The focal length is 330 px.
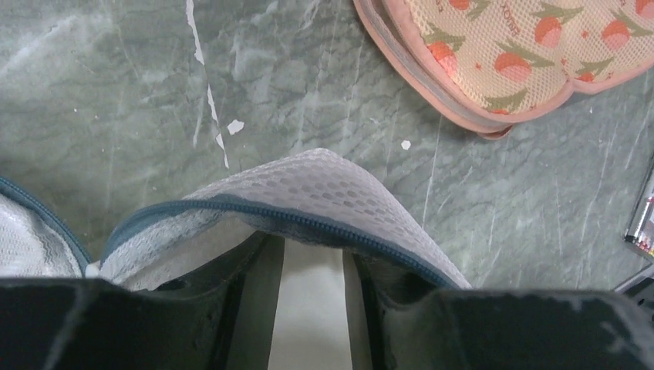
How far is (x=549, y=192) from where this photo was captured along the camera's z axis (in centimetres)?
30.0

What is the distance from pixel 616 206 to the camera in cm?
35.8

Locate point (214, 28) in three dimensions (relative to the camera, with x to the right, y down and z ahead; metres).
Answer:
(-0.055, -0.078, 0.162)

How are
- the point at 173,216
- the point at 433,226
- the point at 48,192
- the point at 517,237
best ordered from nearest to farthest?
the point at 173,216, the point at 48,192, the point at 433,226, the point at 517,237

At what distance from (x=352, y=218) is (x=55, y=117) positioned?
13.6 cm

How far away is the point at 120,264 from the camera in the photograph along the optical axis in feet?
0.383

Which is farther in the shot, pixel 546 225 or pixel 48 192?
pixel 546 225

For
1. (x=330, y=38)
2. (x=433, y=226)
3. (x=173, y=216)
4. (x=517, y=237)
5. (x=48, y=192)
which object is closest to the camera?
(x=173, y=216)

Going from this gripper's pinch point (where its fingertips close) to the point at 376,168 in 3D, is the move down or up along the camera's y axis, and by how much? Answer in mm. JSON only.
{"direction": "up", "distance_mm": 30}

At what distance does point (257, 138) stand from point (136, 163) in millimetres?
59

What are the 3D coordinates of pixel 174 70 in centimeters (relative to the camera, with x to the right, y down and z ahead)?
(-7.2, -5.6, 15.7)

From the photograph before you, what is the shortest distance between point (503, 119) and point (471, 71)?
0.036 m

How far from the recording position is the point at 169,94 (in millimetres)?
158

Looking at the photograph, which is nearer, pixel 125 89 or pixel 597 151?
pixel 125 89

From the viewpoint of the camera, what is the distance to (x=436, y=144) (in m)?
0.234

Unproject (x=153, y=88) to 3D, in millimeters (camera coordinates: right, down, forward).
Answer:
(-81, -46, 154)

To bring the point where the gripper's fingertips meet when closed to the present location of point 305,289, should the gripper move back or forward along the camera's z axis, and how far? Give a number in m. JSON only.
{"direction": "forward", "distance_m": 0.053}

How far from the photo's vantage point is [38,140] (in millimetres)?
139

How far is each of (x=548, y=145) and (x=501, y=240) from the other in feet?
0.314

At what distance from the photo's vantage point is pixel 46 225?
5.63 inches

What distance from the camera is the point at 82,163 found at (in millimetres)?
146

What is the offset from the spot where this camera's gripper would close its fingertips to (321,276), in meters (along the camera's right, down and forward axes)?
(0.003, 0.037, 0.056)

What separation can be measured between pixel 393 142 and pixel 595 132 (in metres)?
0.243

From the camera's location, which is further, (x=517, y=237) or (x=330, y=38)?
(x=517, y=237)

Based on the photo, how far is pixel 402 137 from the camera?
0.220 m

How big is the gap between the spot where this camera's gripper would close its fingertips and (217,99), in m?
0.080

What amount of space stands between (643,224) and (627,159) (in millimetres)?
83
